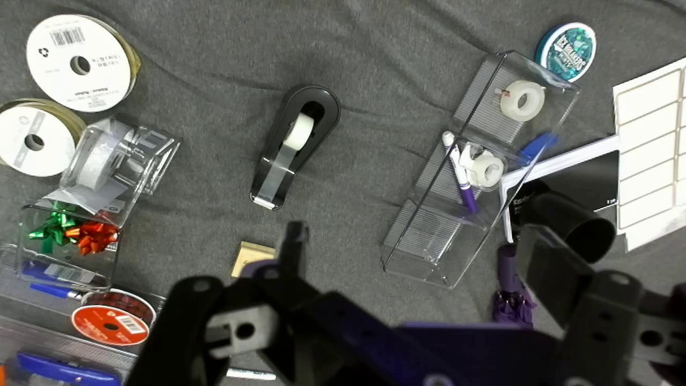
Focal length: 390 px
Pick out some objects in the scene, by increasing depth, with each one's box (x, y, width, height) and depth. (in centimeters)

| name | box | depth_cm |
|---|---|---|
| clear tape roll | [76, 125, 57, 66] | 41.6 |
| clear plastic organizer | [53, 116, 128, 112] | 44.7 |
| white ribbon spool | [0, 106, 75, 70] | 45.5 |
| clear tape roll | [0, 98, 86, 78] | 45.6 |
| green gift bow | [28, 201, 50, 53] | 45.9 |
| clear tape roll | [257, 113, 57, 90] | 46.1 |
| clear plastic organizer | [15, 198, 108, 94] | 46.8 |
| black tape dispenser | [250, 85, 90, 125] | 46.8 |
| red gift bow | [65, 221, 53, 35] | 47.9 |
| red plaid ribbon spool | [72, 289, 84, 57] | 52.4 |
| teal round container | [535, 23, 61, 59] | 52.5 |
| clear plastic organizer | [0, 243, 166, 111] | 53.8 |
| clear plastic organizer | [0, 316, 136, 70] | 54.4 |
| black cylindrical cup | [520, 191, 96, 72] | 54.6 |
| white ribbon spool | [501, 80, 44, 42] | 54.7 |
| clear plastic organizer | [381, 51, 198, 237] | 55.1 |
| purple marker | [442, 131, 36, 82] | 56.9 |
| yellow sticky note pad | [231, 241, 44, 36] | 57.3 |
| clear tape roll | [468, 151, 36, 37] | 59.2 |

